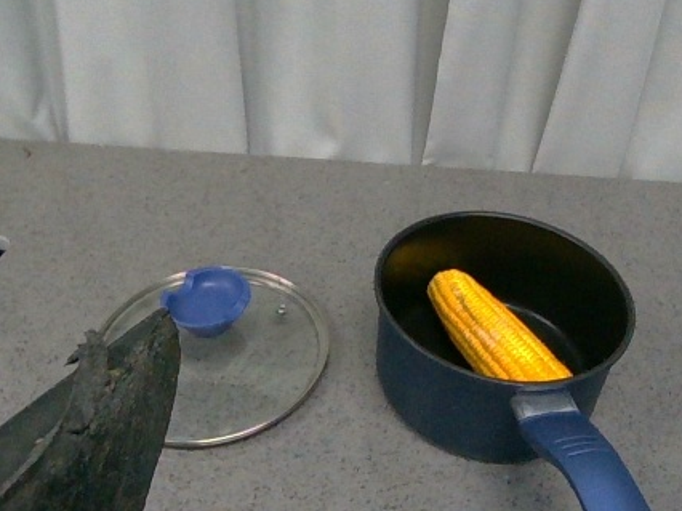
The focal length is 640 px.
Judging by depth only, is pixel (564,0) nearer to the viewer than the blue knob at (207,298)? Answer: No.
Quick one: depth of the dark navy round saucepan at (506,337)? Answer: 0.416m.
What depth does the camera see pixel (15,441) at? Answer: 0.072m.
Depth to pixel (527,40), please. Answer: 0.625m.
